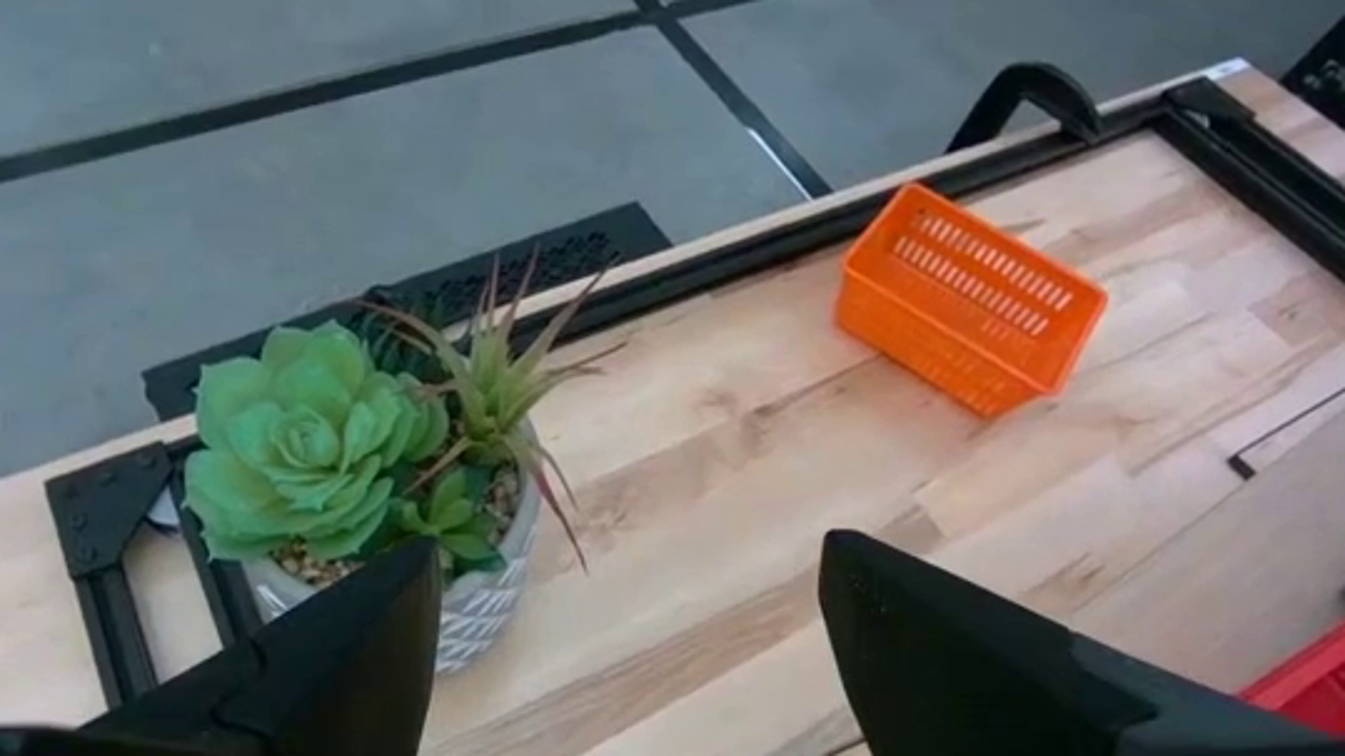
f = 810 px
Distance (the plant pot @ x=485, y=592, the orange basket @ x=956, y=298) - 42 centimeters.
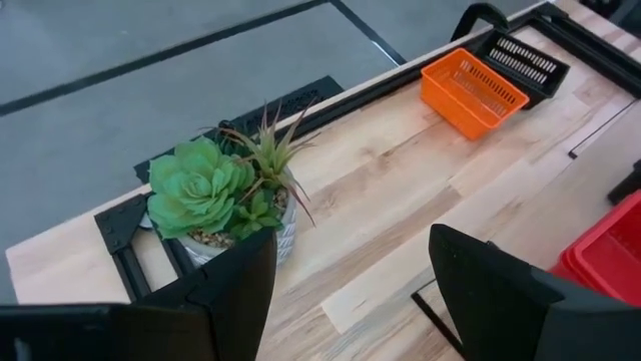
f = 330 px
Distance (the plant pot @ x=201, y=252, the orange basket @ x=473, y=96) - 53 centimeters.
